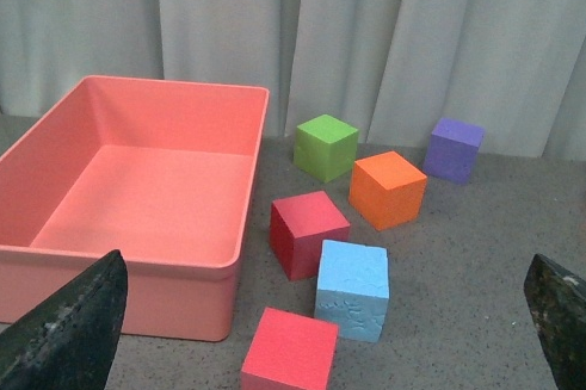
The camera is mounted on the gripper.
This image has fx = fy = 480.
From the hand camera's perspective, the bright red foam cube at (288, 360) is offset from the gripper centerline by 20.9 centimetres down.
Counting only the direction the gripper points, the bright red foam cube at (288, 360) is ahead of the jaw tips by 14.8 centimetres.
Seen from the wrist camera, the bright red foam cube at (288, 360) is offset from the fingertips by 0.3 centimetres left.
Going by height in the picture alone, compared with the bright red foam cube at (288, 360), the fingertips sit higher.
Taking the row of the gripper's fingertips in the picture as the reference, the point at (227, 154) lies above it.
